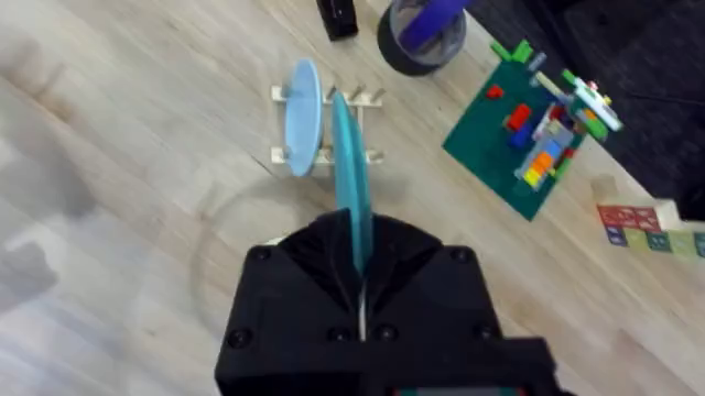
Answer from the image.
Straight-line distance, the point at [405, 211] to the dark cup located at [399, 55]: 18.3 cm.
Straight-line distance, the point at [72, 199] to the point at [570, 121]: 53.9 cm.
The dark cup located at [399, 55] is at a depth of 45.4 cm.
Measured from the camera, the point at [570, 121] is 45.7 cm away.
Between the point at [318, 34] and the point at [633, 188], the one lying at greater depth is the point at [633, 188].
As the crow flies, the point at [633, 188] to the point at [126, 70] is 66.9 cm.
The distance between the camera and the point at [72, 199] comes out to 40.6 cm.
